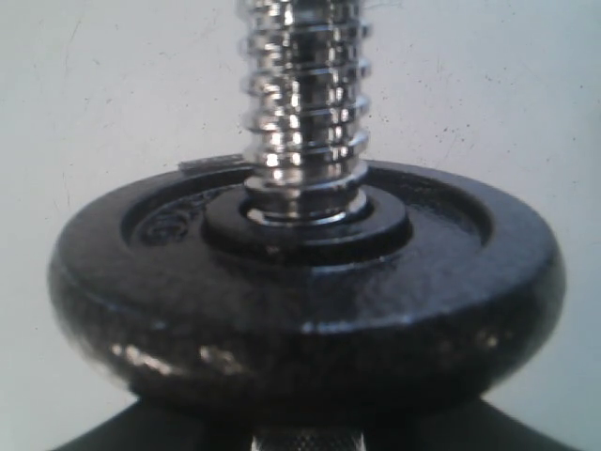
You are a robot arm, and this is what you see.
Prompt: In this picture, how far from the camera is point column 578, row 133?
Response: 189 mm

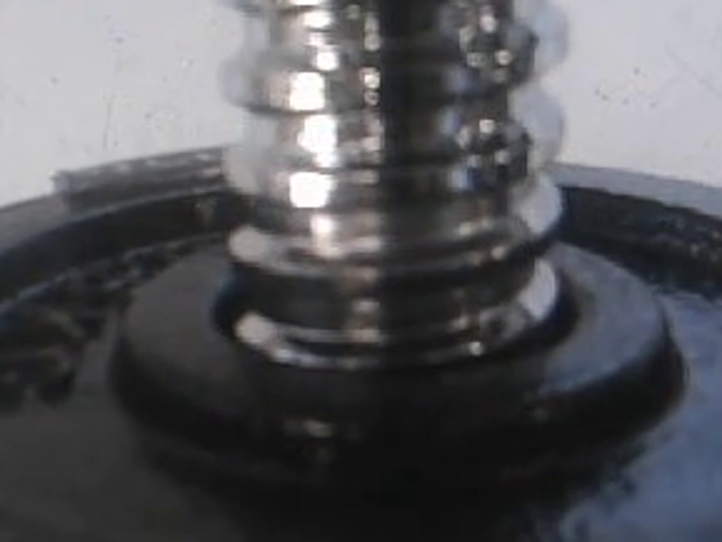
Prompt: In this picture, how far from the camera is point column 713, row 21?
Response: 231 mm

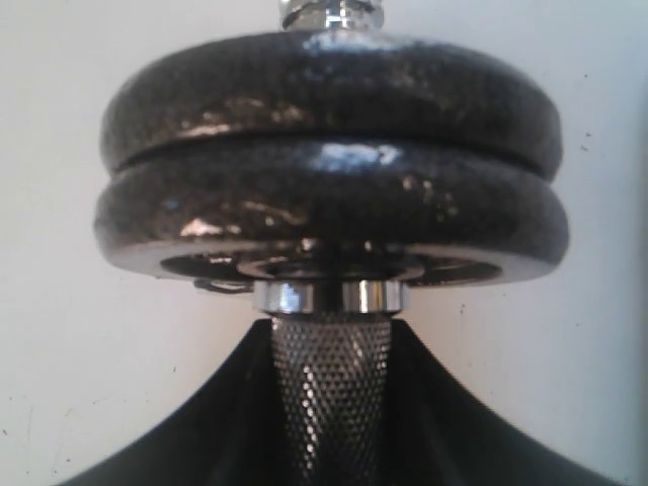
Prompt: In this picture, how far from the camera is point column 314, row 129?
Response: 64 mm

